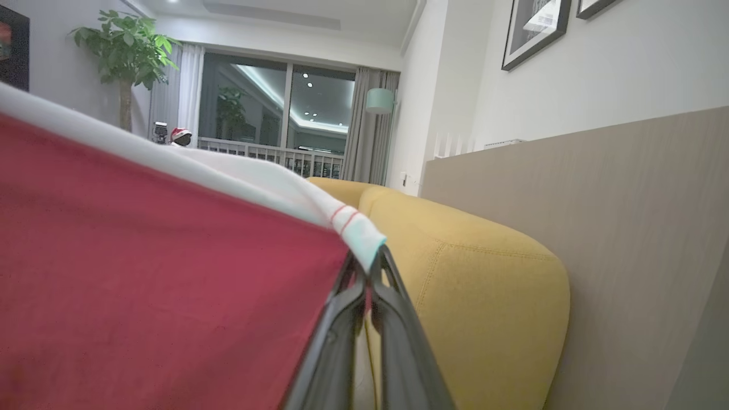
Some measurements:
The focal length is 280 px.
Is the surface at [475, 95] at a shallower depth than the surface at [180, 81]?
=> Yep
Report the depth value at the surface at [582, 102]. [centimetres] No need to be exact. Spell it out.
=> Ninety-one centimetres
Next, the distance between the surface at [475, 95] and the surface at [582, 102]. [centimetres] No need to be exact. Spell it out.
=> Eighty-nine centimetres
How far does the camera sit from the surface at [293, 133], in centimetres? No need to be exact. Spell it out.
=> Three hundred ninety-two centimetres
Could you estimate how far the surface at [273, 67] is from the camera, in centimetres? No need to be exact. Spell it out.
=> Three hundred seventy-eight centimetres
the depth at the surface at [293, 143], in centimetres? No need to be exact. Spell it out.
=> Three hundred ninety-three centimetres
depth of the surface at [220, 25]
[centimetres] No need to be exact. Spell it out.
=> Three hundred thirty-five centimetres
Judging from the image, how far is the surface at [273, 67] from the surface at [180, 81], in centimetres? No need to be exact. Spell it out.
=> One hundred eighteen centimetres
